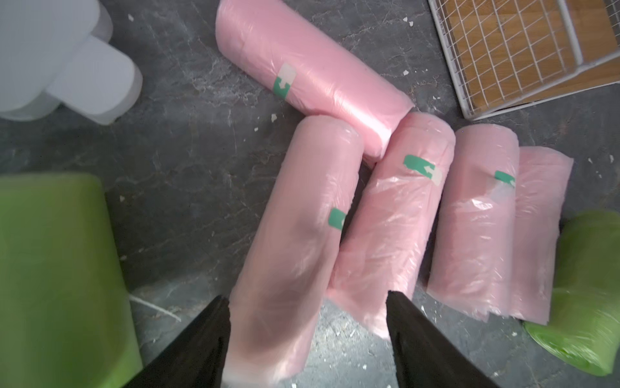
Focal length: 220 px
If a visual-servo error is the green roll at (67, 334)'s pixel position minus the longer pink roll at (472, 256)'s, does the x part of that error point right or left?
A) left B) right
-> A) left
To put the green roll at (67, 334) on the opposite side of the longer pink roll at (472, 256) in the camera's view, should it be moved left or right?
A) left B) right
-> B) right
In 'the longer pink roll at (472, 256) is ___ the camera than the green roll at (67, 334)', which phrase, farther from or closer to, would make the sentence right?
A) farther from B) closer to
-> A) farther from
Suppose the green roll at (67, 334) and the longer pink roll at (472, 256) were shifted, keeping their distances from the camera, so it looked straight through both. Which would be in front, the green roll at (67, 334) or the longer pink roll at (472, 256)?
A) the green roll B) the longer pink roll
-> A) the green roll
